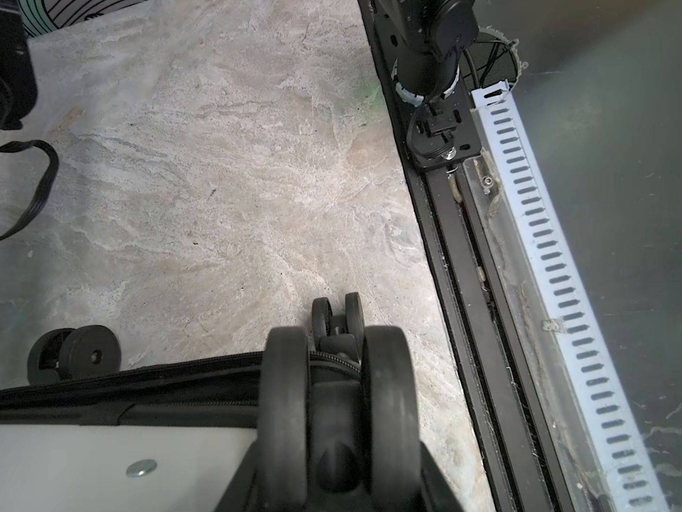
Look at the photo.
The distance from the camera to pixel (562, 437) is 27.2 cm.
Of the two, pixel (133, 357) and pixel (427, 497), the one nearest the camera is pixel (427, 497).
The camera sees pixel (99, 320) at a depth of 35.1 cm.
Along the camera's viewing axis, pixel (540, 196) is 31.9 cm out.
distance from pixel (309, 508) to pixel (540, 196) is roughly 34.1 cm
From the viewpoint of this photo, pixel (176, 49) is 42.3 cm away.
